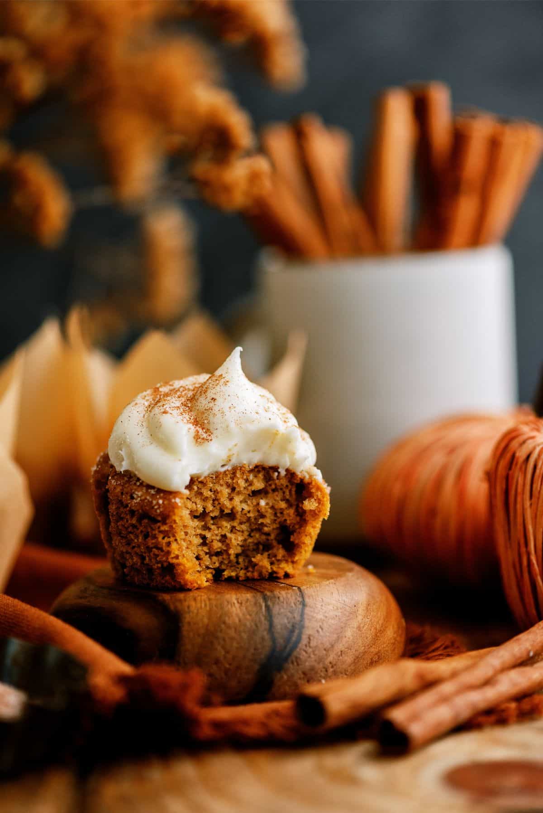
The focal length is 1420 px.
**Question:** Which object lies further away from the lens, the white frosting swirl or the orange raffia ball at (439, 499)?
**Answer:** orange raffia ball

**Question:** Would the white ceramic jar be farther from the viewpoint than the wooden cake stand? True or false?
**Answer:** True.

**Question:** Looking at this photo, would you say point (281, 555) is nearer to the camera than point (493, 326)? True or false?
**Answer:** True.

